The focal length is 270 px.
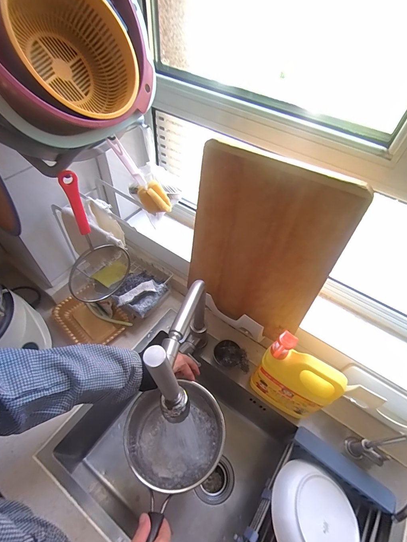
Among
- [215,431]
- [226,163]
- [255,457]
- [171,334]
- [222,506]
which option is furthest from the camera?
[255,457]

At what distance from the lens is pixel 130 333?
2.468 ft

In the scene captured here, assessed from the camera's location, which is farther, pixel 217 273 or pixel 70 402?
pixel 217 273

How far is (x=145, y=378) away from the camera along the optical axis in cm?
50.3

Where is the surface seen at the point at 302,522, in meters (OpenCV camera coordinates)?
(0.184, 0.467, 0.503)

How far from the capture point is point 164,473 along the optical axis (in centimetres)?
53.3

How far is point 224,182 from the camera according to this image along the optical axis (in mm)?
513

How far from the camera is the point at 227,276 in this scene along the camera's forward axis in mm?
627

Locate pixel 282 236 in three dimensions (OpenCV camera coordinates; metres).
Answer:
(0.146, -0.064, 0.501)

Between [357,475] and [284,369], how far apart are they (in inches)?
12.45

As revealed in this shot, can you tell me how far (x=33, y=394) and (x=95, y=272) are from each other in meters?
0.481

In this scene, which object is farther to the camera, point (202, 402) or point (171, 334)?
point (202, 402)

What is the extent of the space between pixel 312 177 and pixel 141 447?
0.605 m

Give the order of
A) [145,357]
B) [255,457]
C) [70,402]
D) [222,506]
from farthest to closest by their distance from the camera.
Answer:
[255,457] > [222,506] > [70,402] > [145,357]

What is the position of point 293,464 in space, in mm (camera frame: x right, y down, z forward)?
(199, 427, 597)

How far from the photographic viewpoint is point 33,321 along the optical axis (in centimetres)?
69.1

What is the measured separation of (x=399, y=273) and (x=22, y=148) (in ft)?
2.525

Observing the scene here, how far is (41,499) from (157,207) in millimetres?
631

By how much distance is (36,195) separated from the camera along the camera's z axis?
2.004 ft

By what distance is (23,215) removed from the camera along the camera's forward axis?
25.10 inches

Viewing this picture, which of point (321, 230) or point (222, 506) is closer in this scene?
point (321, 230)

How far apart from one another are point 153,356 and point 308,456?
53.9 cm

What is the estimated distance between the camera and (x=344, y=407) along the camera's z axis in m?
0.633
